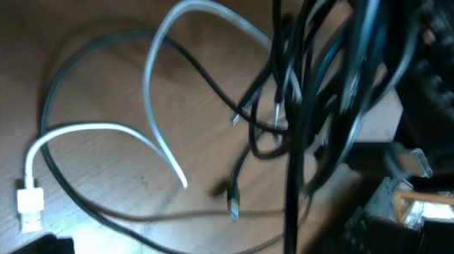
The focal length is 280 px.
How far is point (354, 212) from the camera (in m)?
0.392
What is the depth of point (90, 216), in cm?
20.2
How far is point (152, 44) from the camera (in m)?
0.214
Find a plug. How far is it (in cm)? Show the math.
Pixel: (30, 195)
Endpoints: (29, 188), (32, 231)
Apparent size = sqrt((32 - 29)^2 + (231 - 188)^2) = 43 px
Physical size: about 2.9 cm
Depth = focal length * physical size / apparent size = 280 * 2.9 / 43 = 18.9 cm
